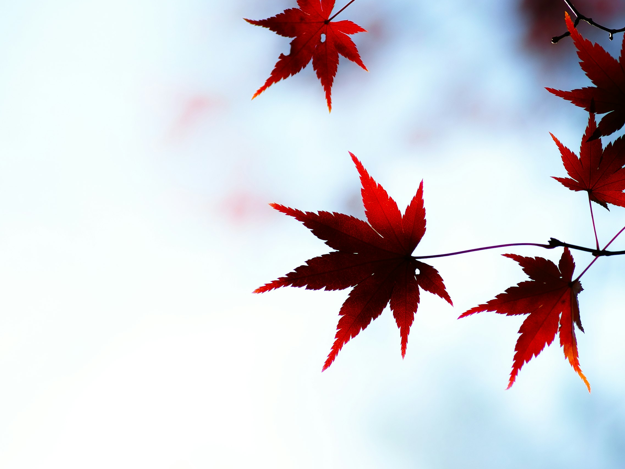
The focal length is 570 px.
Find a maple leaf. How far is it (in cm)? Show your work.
Location: (369, 262)
Edge pixels: (324, 370), (358, 158)
Size in the image = sqrt((358 - 324)^2 + (370 - 158)^2) = 215 px
Actual size: about 6.6 cm
Depth = focal length * actual size / size in the image = 570 * 6.6 / 215 = 17.5 cm
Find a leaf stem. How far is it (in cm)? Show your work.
Location: (480, 249)
Edge pixels: (410, 257), (555, 246)
Size in the image = sqrt((555 - 410)^2 + (257 - 246)^2) = 145 px
Actual size: about 4.2 cm
Depth = focal length * actual size / size in the image = 570 * 4.2 / 145 = 16.5 cm
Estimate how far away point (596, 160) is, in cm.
17.8
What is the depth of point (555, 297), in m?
0.176
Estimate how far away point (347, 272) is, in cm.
17.7
